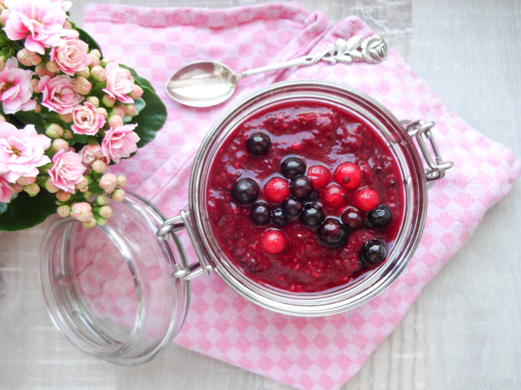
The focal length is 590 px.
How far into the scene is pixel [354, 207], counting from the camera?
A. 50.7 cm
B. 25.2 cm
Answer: B
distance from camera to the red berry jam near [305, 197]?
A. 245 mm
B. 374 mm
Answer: A
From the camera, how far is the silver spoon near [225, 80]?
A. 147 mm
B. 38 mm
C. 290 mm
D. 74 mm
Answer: C
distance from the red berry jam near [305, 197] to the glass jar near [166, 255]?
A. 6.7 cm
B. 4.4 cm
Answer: A
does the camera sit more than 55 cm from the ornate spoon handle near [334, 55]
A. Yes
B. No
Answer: B
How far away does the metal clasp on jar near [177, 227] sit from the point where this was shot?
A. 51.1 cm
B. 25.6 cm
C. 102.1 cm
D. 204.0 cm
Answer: B
